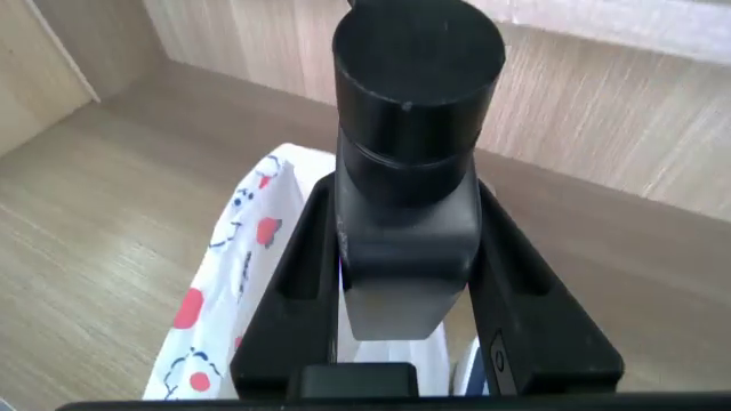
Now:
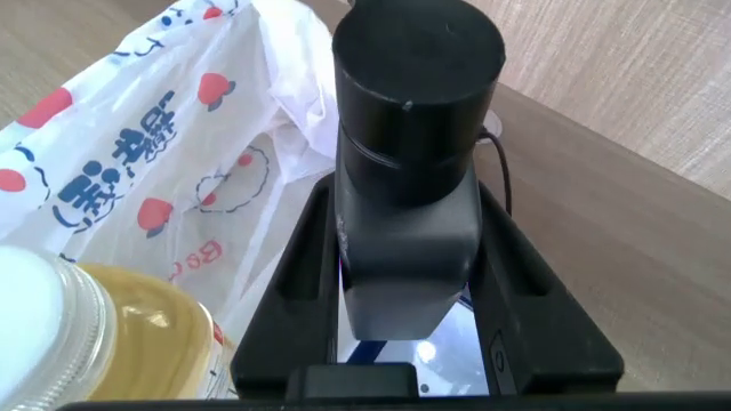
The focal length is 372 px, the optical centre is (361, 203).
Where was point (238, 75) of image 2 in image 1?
[284, 214]
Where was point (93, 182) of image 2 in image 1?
hidden
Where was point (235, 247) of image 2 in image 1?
hidden
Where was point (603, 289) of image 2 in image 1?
[612, 315]
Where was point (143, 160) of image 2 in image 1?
hidden
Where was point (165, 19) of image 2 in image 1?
[238, 203]
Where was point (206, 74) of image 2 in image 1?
[262, 223]
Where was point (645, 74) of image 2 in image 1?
[596, 131]
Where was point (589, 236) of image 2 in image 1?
[589, 272]
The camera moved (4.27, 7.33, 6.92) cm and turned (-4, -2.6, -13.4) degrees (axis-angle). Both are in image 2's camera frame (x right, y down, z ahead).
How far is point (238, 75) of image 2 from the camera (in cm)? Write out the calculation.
Match in image 1: (284, 214)
Lens distortion: small
Without the rotation = (284, 214) rotated by (4, 2.6, 13.4) degrees = (304, 172)
Parallax in y = 172 − 75 = 97 px
Pixels from centre = 172 − 203 = -31 px
Depth = (focal length × move down − pixels from centre × move ahead) ÷ parallax = (372 × 7.33 − (-31) × 6.92) ÷ 97 = (2726.76 − (-214.52)) ÷ 97 = 2941.28 ÷ 97 = 30.3 cm
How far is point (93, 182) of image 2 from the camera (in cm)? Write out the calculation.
Match in image 1: hidden, so can't triangulate
Depth by eye ≈ 21.3 cm
